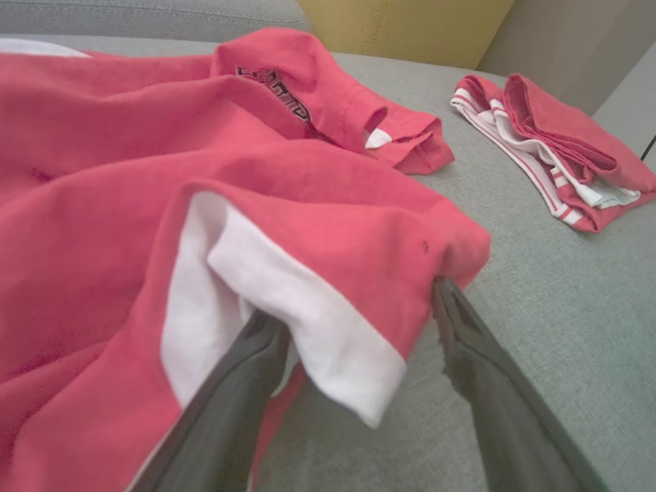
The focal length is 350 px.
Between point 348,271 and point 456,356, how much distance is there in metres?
0.03

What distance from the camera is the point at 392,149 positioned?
0.21 m

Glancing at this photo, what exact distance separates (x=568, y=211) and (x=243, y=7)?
454mm

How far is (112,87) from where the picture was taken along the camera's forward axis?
14.5cm

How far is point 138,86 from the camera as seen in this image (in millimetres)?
153

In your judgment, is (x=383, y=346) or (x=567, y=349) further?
(x=567, y=349)

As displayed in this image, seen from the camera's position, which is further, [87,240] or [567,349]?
[567,349]

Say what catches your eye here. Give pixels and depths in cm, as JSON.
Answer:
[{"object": "folded red garment", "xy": [570, 158], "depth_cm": 26.0}]

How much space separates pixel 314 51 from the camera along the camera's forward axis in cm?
18.0

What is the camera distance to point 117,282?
4.22 inches

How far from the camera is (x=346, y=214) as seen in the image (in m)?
0.10

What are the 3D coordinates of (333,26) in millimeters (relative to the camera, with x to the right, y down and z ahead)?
(9, -344, 557)

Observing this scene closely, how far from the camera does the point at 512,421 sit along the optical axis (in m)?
0.06

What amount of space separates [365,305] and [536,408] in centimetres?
4.2

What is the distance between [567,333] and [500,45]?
65.9cm

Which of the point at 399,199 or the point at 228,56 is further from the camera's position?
the point at 228,56

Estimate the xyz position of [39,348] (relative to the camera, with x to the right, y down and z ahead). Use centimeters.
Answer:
(-7.7, 2.8, 9.8)

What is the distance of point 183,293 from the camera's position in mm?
93
